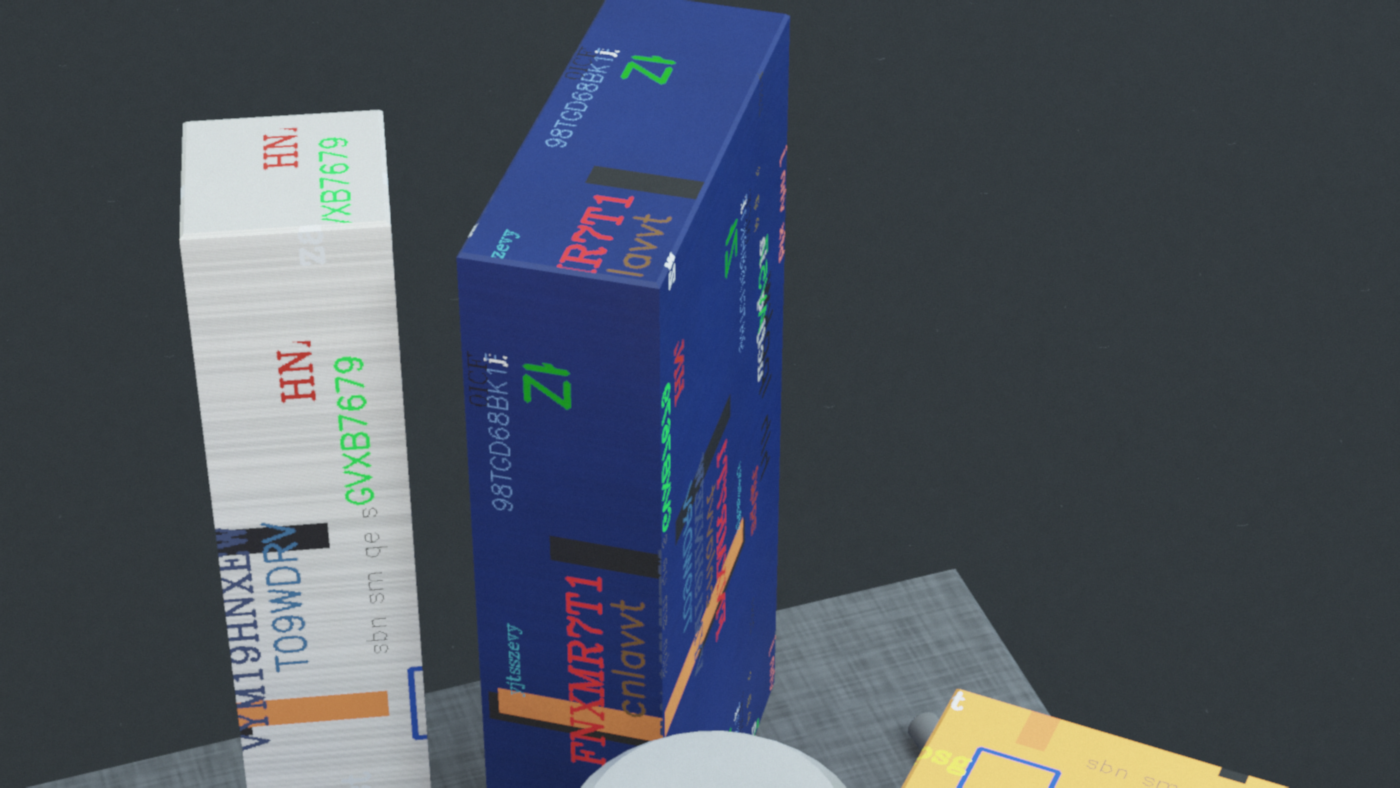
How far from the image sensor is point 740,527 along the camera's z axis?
66.9 cm

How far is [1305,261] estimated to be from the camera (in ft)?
8.187

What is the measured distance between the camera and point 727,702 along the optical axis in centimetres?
68.8

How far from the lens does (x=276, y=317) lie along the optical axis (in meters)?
0.576

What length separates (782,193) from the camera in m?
0.655

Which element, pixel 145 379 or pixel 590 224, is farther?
pixel 145 379

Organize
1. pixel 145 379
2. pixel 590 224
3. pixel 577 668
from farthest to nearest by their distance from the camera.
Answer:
pixel 145 379, pixel 577 668, pixel 590 224

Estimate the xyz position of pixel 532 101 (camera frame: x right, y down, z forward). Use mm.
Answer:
(-148, -259, 2691)

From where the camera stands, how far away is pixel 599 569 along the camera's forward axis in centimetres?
59.9

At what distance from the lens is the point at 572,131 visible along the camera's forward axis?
59.5cm

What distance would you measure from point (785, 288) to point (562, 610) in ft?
6.109

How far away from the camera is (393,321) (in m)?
0.580

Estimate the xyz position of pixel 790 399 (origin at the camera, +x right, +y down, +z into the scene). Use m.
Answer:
(0.070, 0.004, 2.345)

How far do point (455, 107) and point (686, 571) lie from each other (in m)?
2.094

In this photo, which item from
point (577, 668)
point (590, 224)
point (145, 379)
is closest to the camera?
point (590, 224)

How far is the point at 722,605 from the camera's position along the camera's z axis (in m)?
0.663

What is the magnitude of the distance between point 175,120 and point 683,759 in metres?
2.199

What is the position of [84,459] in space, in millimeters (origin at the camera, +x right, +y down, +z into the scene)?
(-463, 49, 2284)

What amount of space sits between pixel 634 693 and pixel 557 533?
0.042 metres

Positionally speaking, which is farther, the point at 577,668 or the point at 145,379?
the point at 145,379

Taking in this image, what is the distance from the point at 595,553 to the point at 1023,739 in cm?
13.3

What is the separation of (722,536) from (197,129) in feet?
0.473
